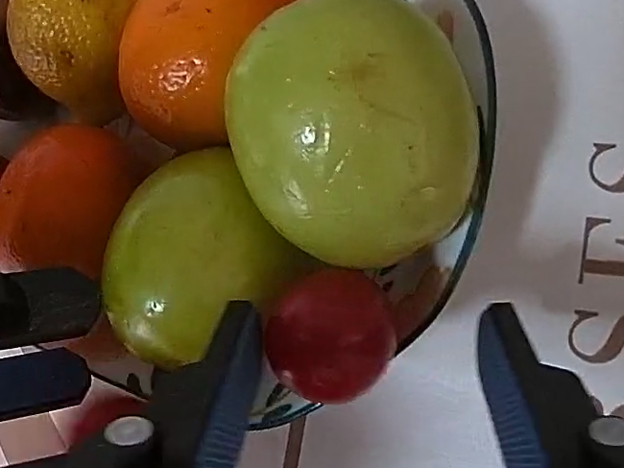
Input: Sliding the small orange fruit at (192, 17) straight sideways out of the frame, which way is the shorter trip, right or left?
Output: left
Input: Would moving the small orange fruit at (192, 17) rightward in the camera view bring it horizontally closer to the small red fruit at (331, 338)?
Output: yes
